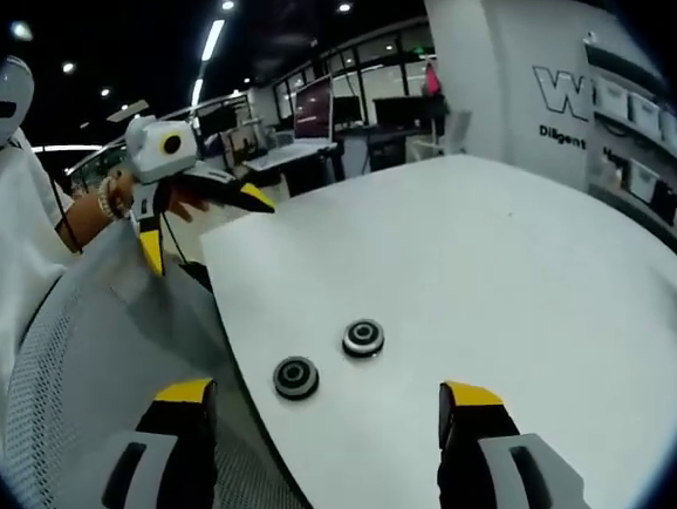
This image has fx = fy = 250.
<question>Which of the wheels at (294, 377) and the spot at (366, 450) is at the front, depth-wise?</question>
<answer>The spot at (366, 450)</answer>
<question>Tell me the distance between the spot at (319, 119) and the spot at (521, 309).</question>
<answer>77.2 cm</answer>
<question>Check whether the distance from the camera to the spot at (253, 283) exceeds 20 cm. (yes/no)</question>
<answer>Yes</answer>
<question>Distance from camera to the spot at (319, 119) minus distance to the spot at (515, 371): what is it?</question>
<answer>55.3 cm</answer>
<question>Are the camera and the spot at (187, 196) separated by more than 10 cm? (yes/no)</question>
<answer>Yes</answer>
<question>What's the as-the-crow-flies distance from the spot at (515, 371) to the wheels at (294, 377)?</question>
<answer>22.4 cm</answer>
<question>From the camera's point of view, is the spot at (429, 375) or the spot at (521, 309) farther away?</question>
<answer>The spot at (521, 309)</answer>
